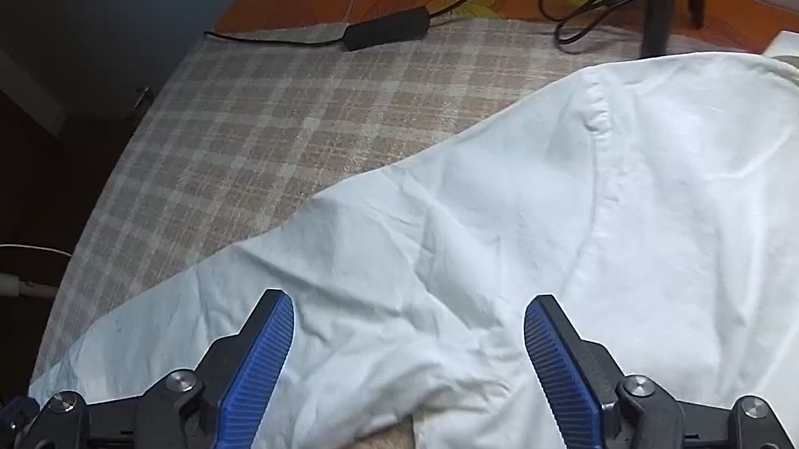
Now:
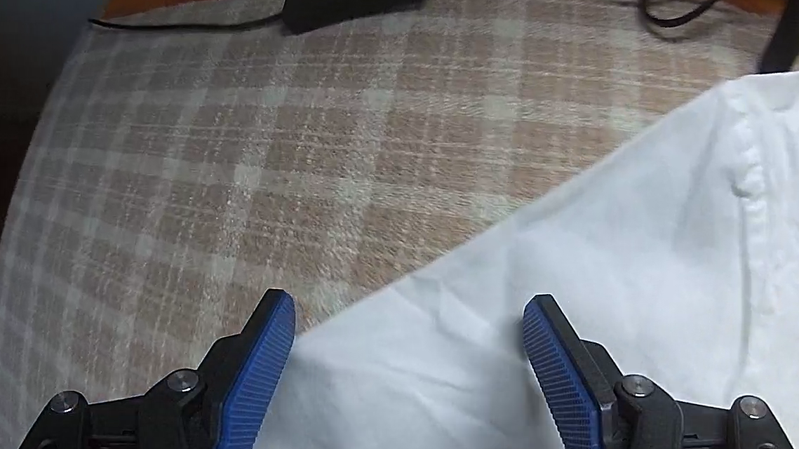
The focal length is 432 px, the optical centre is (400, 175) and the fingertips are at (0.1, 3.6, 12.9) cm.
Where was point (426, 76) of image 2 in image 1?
[418, 74]
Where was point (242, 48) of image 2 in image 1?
[315, 58]
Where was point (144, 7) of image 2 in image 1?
[249, 28]
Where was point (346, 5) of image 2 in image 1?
[380, 35]
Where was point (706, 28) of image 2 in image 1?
[602, 45]
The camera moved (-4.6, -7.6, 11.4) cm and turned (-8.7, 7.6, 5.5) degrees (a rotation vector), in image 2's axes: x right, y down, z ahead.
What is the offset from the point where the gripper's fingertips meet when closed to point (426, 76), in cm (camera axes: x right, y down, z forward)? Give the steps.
In image 1: (418, 74)
Lens distortion: small
Without the rotation = (418, 74) rotated by (8.7, -7.6, -5.5) degrees = (346, 2)
Shift in x = 346 − 426 = -80 px
Pixels from centre = 346 − 400 = -54 px
Depth = (focal length × move right − pixels from centre × move ahead) / shift = (432 × (-4.6) − (-54) × 11.4) / (-80) = (-1987.2 − (-615.6)) / (-80) = -1371.6 / (-80) = 17.1 cm
Right of the camera = (x − centre x) × depth / focal length = (426 − 400) × 17.1 / 432 = 1.0 cm
Down from the camera = (y − centre y) × depth / focal length = (76 − 175) × 17.1 / 432 = -3.9 cm
From the fingertips = (right, down, depth) − fingertips = (1.0, -3.9, 17.1) − (0.1, 3.6, 12.9) = (0.9, -7.5, 4.2) cm
Between the fingers? no
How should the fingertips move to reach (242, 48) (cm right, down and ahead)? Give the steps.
In image 1: (315, 58)
Lens distortion: significant, but it mostly cancels in the depth
Without the rotation = (315, 58) rotated by (8.7, -7.6, -5.5) degrees = (232, -10)
Shift in y = -10 − 48 = -58 px
Pixels from centre = -10 − 175 = -185 px
Depth = (focal length × move down − pixels from centre × move ahead) / shift = (432 × (-7.6) − (-185) × 11.4) / (-58) = (-3283.2 − (-2109)) / (-58) = -1174.2 / (-58) = 20.2 cm
Right of the camera ≈ -8.0 cm
Down from the camera ≈ -6.4 cm
From the fingertips = (right, down, depth) − fingertips = (-8.0, -6.4, 20.2) − (0.1, 3.6, 12.9) = (-8.1, -10.0, 7.3) cm
Between the fingers? no
